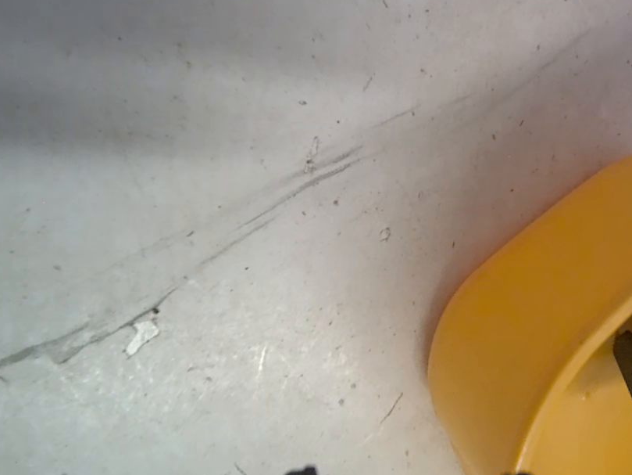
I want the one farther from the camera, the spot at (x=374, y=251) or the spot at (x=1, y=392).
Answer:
spot at (x=374, y=251)
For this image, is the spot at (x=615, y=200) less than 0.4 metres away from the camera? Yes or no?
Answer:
yes
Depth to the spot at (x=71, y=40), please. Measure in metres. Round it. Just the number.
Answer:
0.13
